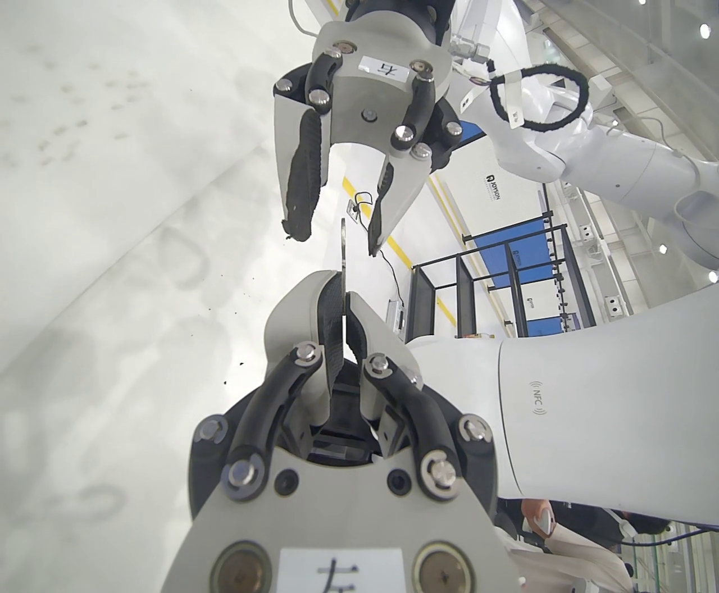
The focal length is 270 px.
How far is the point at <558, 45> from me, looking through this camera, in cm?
I'd estimate 424.1cm.
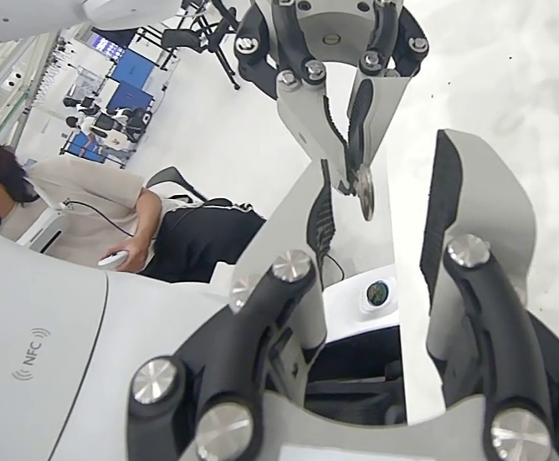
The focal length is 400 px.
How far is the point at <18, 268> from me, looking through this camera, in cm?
I'd estimate 38.1cm.
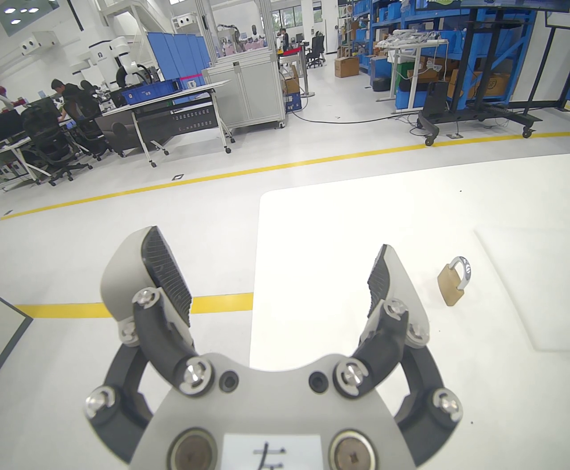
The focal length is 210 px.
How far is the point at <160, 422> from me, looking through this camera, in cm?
I'd estimate 5.2cm.
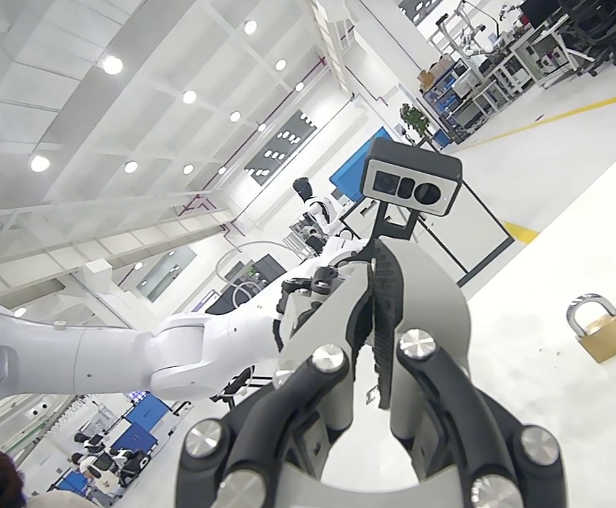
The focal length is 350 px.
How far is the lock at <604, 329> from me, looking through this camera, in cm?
I'd estimate 25.6cm.
